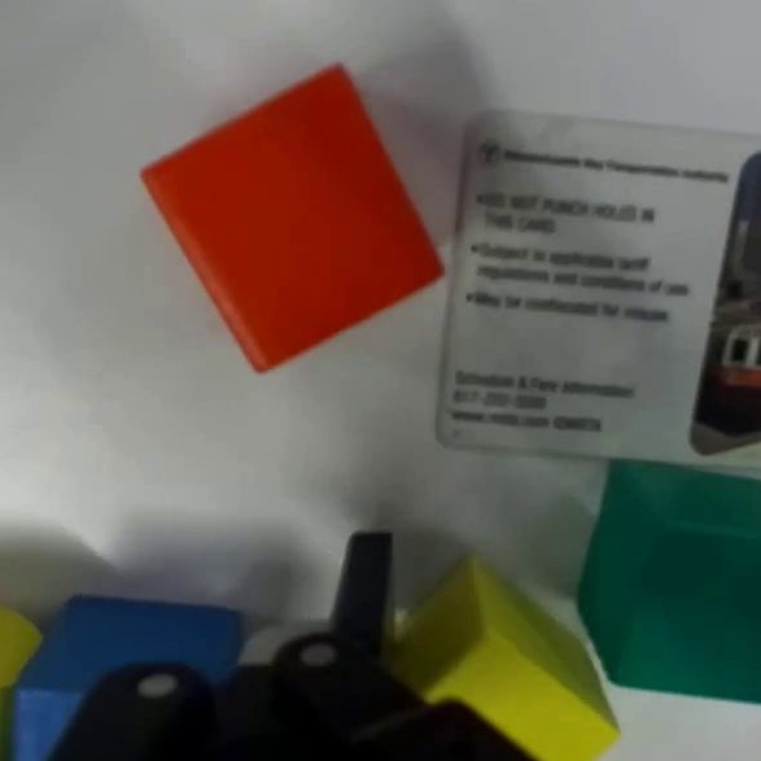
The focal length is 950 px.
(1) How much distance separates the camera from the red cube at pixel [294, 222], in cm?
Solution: 11.8 cm
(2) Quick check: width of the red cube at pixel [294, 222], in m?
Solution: 0.028 m
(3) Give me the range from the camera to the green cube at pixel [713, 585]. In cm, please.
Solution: 14.0 cm
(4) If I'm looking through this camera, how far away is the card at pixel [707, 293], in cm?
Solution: 15.4 cm
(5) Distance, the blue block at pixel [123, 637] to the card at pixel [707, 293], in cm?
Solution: 11.0 cm
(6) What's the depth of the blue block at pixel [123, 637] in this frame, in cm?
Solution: 15.4 cm
